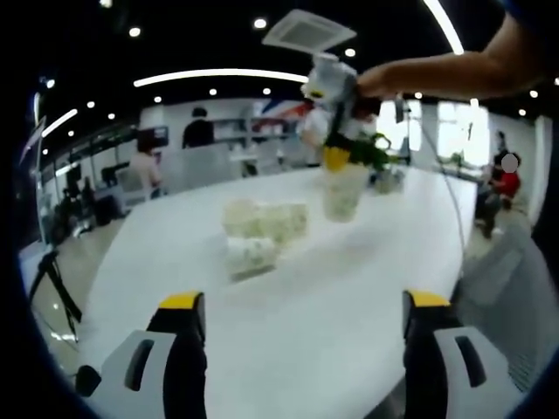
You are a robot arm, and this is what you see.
How much further from the camera does pixel column 290, row 75 appear to be than the white worktop at column 349, row 296? Report lengths in cm. Number only.
Answer: 306.2
I'd like the distance from the camera to pixel column 201, row 255. Report lengths in cm. Number only.
Answer: 37.6
Seen from the camera, which is farther off, pixel column 300, row 304 or pixel column 264, row 115?
Answer: pixel column 264, row 115
Pixel column 355, row 341 — depth? Report lengths in cm. Number only.
Answer: 18.7
Pixel column 216, row 251 is how far from the camera? Report lengths in cm. Number only.
Answer: 39.2
From this vantage point, how far off is pixel column 225, row 188? Report lengths in cm. Number only.
Answer: 95.6
Not the pixel distance, the real one: how far is pixel column 290, row 75 from the white worktop at column 349, row 296? Report lengths in cm. Number only.
Answer: 447.6
